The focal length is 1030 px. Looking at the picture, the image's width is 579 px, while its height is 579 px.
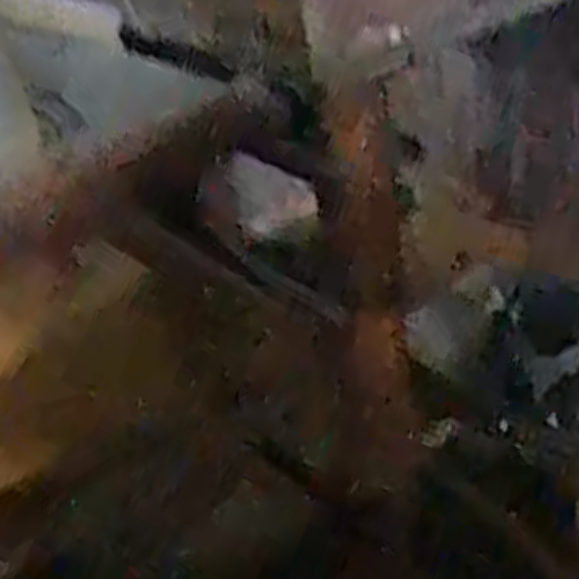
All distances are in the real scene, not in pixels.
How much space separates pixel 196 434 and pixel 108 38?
0.566 meters

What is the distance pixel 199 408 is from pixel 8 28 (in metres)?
0.547

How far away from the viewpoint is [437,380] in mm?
1161

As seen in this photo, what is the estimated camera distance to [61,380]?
1.358m

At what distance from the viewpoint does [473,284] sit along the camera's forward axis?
1206 mm

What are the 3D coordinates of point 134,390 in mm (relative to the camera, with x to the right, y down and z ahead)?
(-201, 130, 1361)

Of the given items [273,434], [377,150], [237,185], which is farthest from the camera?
[273,434]

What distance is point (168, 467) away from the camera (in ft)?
4.352

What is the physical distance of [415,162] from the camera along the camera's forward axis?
1001mm

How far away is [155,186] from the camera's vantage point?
1.099 m

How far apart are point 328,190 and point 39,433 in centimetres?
57.4

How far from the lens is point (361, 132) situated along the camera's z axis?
0.956m

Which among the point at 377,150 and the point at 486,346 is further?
the point at 486,346

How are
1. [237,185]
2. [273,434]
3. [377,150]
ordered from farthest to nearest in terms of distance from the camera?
1. [273,434]
2. [237,185]
3. [377,150]

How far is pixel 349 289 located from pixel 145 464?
14.11 inches

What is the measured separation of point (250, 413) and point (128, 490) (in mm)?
207

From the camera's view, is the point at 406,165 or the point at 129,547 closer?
the point at 406,165

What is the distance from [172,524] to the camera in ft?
4.395

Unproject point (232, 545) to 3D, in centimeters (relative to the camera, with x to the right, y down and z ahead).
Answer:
(-7.1, 32.1, 133.0)

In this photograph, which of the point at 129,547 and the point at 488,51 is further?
the point at 129,547

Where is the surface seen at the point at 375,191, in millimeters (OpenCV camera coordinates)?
(88, -99, 1036)

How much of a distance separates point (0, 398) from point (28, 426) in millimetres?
56

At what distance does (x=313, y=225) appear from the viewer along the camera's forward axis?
113.3cm
